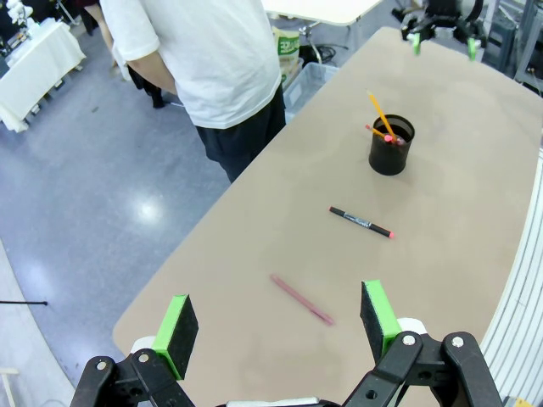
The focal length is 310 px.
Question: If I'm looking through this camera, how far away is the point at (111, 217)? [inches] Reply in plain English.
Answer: Looks like 73.6 inches.

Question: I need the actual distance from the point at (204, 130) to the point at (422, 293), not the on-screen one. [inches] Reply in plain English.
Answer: It comes to 30.0 inches.

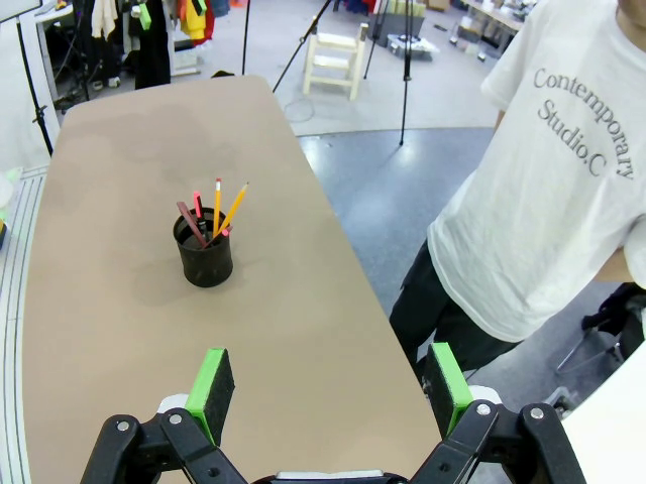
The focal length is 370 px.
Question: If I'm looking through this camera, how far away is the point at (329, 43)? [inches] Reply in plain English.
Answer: Looks like 99.3 inches.

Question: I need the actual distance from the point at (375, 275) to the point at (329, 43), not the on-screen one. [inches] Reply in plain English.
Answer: It comes to 74.6 inches.

